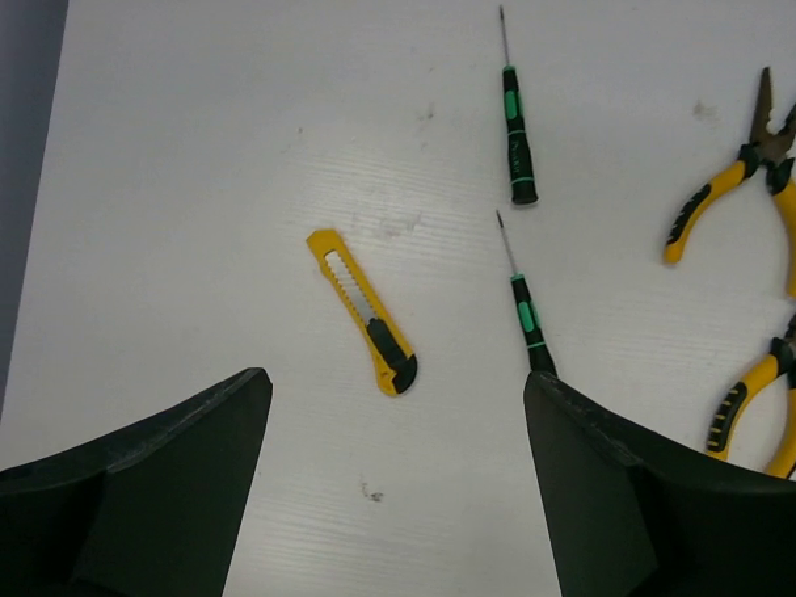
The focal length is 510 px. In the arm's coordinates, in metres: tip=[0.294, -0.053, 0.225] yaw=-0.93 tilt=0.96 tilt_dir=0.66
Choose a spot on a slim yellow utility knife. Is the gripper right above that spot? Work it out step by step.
Slim yellow utility knife: at (395, 360)
Where the gripper would land: (414, 371)
Gap right in the image ≈ -0.013 m
Gap up in the image ≈ 0.007 m
Image right, in the arm's axes = (cos(yaw), sin(yaw)) = (cos(-0.93), sin(-0.93)) = (0.598, -0.802)
Image up, in the arm's axes = (-sin(yaw), cos(yaw)) = (0.802, 0.598)
Move = gap right · image right + gap up · image up = -0.013 · (0.598, -0.802) + 0.007 · (0.802, 0.598) = (-0.002, 0.015) m
Target = tip + move = (0.294, -0.053) + (-0.002, 0.015) = (0.292, -0.038) m
Length of the move = √((-0.002)² + 0.015²) = 0.015 m
Lined up (within 0.02 m)? 0.015 < 0.02, so yes
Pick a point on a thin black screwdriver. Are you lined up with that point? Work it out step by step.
Thin black screwdriver: at (529, 320)
Where the gripper would land: (414, 371)
Gap right in the image ≈ 0.077 m
Gap up in the image ≈ 0.035 m
Image right, in the arm's axes = (cos(yaw), sin(yaw)) = (cos(-0.93), sin(-0.93)) = (0.598, -0.802)
Image up, in the arm's axes = (-sin(yaw), cos(yaw)) = (0.802, 0.598)
Move = gap right · image right + gap up · image up = 0.077 · (0.598, -0.802) + 0.035 · (0.802, 0.598) = (0.074, -0.041) m
Target = tip + move = (0.294, -0.053) + (0.074, -0.041) = (0.368, -0.094) m
Length of the move = √(0.074² + (-0.041)²) = 0.085 m
Lined up (within 0.02 m)? 0.085 ≥ 0.02, so no
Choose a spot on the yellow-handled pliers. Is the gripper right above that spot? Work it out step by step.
Yellow-handled pliers: at (767, 147)
Where the gripper would land: (414, 371)
Gap right in the image ≈ 0.239 m
Gap up in the image ≈ 0.152 m
Image right, in the arm's axes = (cos(yaw), sin(yaw)) = (cos(-0.93), sin(-0.93)) = (0.598, -0.802)
Image up, in the arm's axes = (-sin(yaw), cos(yaw)) = (0.802, 0.598)
Move = gap right · image right + gap up · image up = 0.239 · (0.598, -0.802) + 0.152 · (0.802, 0.598) = (0.265, -0.101) m
Target = tip + move = (0.294, -0.053) + (0.265, -0.101) = (0.559, -0.154) m
Length of the move = √(0.265² + (-0.101)²) = 0.284 m
Lined up (within 0.02 m)? 0.284 ≥ 0.02, so no
